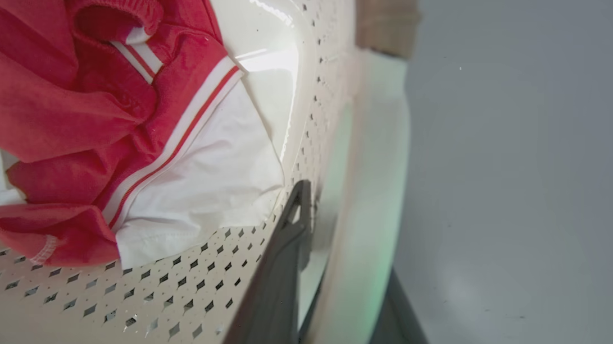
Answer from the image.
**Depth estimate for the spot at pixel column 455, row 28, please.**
approx. 32.0 centimeters

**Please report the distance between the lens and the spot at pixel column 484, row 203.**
approx. 37.8 centimeters

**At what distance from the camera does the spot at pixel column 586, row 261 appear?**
approx. 37.9 centimeters

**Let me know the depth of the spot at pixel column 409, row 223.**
approx. 39.1 centimeters

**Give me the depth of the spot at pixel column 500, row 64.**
approx. 33.0 centimeters

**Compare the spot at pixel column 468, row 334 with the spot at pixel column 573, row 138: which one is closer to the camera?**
the spot at pixel column 573, row 138

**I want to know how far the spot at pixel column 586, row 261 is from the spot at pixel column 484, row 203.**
approx. 19.1 centimeters

